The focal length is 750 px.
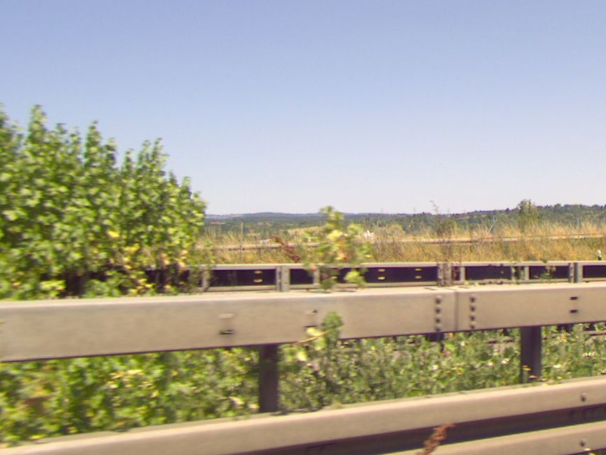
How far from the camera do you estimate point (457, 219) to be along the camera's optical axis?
104ft

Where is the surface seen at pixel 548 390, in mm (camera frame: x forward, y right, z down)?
(3114, 1065, 683)

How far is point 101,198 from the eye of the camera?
473 cm

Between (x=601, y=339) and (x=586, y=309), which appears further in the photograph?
(x=601, y=339)

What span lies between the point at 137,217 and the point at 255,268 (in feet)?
3.12

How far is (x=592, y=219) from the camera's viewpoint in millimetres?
33269

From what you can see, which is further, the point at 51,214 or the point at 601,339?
the point at 601,339

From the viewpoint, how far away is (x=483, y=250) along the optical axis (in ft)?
98.6

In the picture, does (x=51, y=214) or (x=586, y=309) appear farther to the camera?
(x=51, y=214)

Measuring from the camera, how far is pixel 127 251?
16.2 feet

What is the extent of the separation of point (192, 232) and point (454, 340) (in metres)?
1.76

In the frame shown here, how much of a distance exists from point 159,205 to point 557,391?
9.35 feet

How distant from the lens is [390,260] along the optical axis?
234 inches

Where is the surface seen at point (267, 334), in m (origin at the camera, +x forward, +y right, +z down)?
(2.93, -0.13, 0.39)

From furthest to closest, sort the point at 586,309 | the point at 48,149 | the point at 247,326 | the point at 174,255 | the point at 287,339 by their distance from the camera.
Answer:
the point at 174,255 → the point at 48,149 → the point at 586,309 → the point at 287,339 → the point at 247,326

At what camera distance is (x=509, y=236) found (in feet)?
102

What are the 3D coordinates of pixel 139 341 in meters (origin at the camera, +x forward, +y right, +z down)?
(2.77, -0.56, 0.38)

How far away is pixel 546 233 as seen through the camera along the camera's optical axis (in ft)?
106

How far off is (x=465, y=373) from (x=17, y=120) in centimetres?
278

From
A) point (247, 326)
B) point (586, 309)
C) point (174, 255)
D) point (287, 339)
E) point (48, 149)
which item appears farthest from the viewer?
point (174, 255)

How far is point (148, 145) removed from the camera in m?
5.10

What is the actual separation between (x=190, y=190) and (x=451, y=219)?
26.5m

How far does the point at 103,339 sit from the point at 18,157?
227 cm
